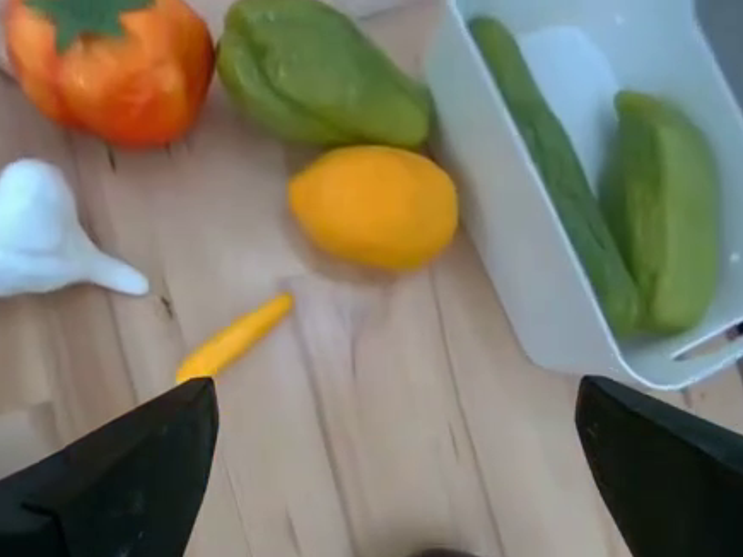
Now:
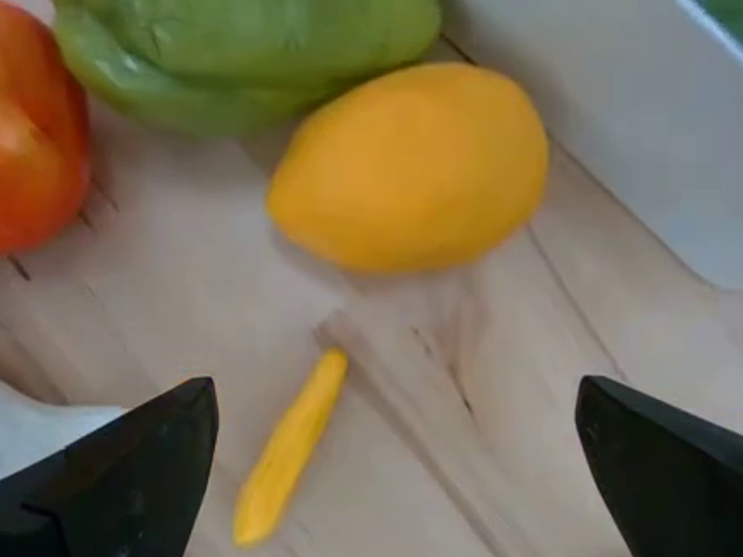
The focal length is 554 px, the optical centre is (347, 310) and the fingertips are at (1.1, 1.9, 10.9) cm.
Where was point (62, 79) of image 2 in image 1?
[207, 66]
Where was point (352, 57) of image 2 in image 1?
[374, 128]
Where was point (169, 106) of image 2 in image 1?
[263, 107]
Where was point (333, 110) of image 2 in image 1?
[350, 151]
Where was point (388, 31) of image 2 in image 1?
[397, 124]
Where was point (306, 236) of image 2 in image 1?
[303, 213]
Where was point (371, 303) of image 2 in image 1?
[319, 280]
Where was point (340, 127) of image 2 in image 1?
[350, 160]
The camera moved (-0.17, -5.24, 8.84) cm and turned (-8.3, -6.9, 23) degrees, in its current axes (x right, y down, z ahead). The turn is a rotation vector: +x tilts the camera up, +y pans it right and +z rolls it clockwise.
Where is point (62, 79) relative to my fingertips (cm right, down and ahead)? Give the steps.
Same point in image 1: (207, 66)
Lens distortion: small
Without the rotation = (207, 66) rotated by (8.3, 6.9, -23) degrees = (165, 42)
Shift in x = 165 - 62 = 103 px
Pixels from centre = 165 - 347 = -182 px
Depth = (focal length * move right - pixels from centre * move ahead) / shift = (554 * (-0.17) - (-182) * 8.84) / 103 = (-94.18 - (-1608.88)) / 103 = 1514.7 / 103 = 14.7 cm
Right of the camera ≈ -7.6 cm
Down from the camera ≈ -6.3 cm
From the fingertips = (right, down, depth) - fingertips = (-7.6, -6.3, 14.7) - (1.1, 1.9, 10.9) = (-8.7, -8.2, 3.8) cm
Between the fingers? no
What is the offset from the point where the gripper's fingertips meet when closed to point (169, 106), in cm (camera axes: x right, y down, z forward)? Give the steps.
Same point in image 1: (263, 107)
Lens distortion: small
Without the rotation = (263, 107) rotated by (8.3, 6.9, -23) degrees = (234, 57)
Shift in x = 234 - 169 = 65 px
Pixels from centre = 234 - 347 = -113 px
Depth = (focal length * move right - pixels from centre * move ahead) / shift = (554 * (-0.17) - (-113) * 8.84) / 65 = (-94.18 - (-998.92)) / 65 = 904.74 / 65 = 13.9 cm
Right of the camera = (x - centre x) * depth / focal length = (169 - 347) * 13.9 / 554 = -4.5 cm
Down from the camera = (y - centre y) * depth / focal length = (106 - 310) * 13.9 / 554 = -5.1 cm
From the fingertips = (right, down, depth) - fingertips = (-4.5, -5.1, 13.9) - (1.1, 1.9, 10.9) = (-5.6, -7.0, 3.0) cm
Between the fingers? no
